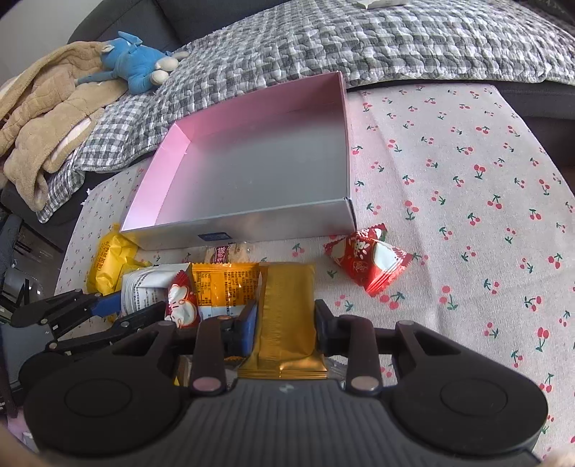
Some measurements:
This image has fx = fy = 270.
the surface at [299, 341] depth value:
4.7 inches
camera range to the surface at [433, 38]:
9.3 inches
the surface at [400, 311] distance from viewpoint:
6.8 inches
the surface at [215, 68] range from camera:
14.5 inches
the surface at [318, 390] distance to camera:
2.2 inches
